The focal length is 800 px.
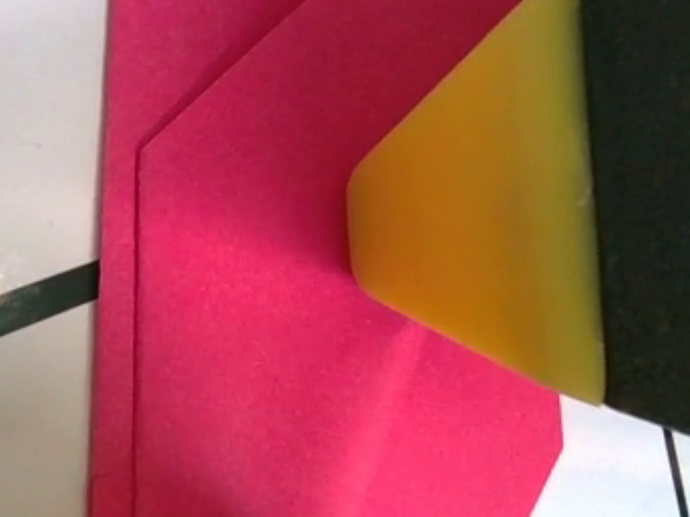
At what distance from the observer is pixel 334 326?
10.7cm

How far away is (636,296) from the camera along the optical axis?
0.217ft

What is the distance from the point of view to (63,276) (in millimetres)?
82

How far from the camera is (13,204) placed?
0.257 feet

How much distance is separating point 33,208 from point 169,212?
1.6cm

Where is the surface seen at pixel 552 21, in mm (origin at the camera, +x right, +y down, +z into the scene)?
(17, -20, 69)

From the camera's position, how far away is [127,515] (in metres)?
0.08

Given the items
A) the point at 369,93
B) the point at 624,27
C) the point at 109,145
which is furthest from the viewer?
the point at 369,93

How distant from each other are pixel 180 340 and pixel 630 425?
0.11m

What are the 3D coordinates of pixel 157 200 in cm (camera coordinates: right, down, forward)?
(-2.1, -0.7, 8.9)

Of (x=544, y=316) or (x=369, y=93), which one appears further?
(x=369, y=93)

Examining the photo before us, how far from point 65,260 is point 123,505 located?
0.03 meters

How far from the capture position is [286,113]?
102mm

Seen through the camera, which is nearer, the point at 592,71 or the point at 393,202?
the point at 592,71

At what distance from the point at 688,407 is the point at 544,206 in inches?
0.77

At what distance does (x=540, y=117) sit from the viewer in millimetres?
70

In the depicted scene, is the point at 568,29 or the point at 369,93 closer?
the point at 568,29

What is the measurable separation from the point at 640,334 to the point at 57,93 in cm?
6.1

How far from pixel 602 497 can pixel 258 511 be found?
0.293 ft

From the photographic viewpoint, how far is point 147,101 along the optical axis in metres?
0.09

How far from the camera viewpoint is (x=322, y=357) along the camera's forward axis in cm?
10.5

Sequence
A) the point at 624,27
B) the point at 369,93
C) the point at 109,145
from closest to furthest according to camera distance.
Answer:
the point at 624,27 < the point at 109,145 < the point at 369,93

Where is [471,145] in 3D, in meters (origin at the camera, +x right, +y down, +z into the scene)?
(0.012, -0.011, 0.077)
